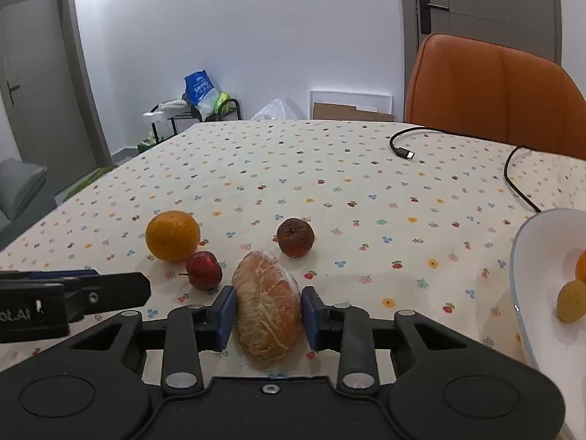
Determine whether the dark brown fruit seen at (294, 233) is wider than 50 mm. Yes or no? No.
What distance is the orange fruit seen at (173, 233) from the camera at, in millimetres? 197
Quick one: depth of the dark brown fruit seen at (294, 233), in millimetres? 197
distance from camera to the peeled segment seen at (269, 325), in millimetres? 121
